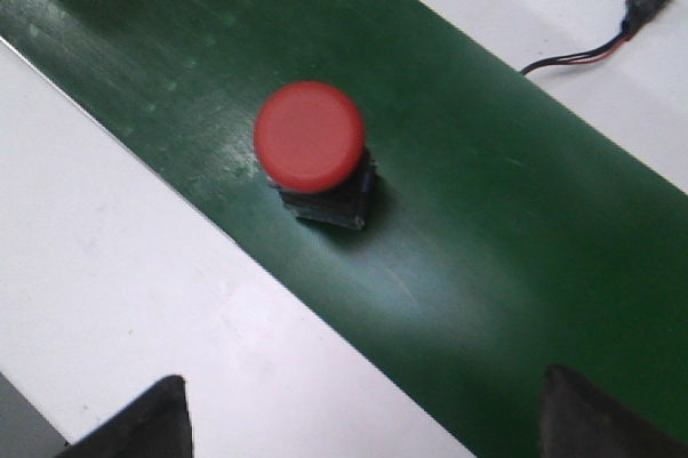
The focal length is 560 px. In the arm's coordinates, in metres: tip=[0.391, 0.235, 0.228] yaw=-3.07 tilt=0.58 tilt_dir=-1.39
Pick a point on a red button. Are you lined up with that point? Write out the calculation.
Red button: pixel (309, 130)
Going straight down, the gripper lands at: (399, 396)
Gap right in the picture ≈ -0.025 m
Gap up in the picture ≈ 0.093 m
Picture right, in the arm's axes = (cos(yaw), sin(yaw)) = (cos(-3.07), sin(-3.07)) = (-0.997, -0.072)
Picture up, in the arm's axes = (-sin(yaw), cos(yaw)) = (0.072, -0.997)
Move = gap right * picture right + gap up * picture up = -0.025 * (-0.997, -0.072) + 0.093 * (0.072, -0.997) = (0.032, -0.091) m
Goal = tip + move = (0.391, 0.235) + (0.032, -0.091) = (0.423, 0.144) m
Distance to move = sqrt(0.032^2 + (-0.091)^2) = 0.096 m
Lined up (within 0.02 m)? 0.096 >= 0.02, so no
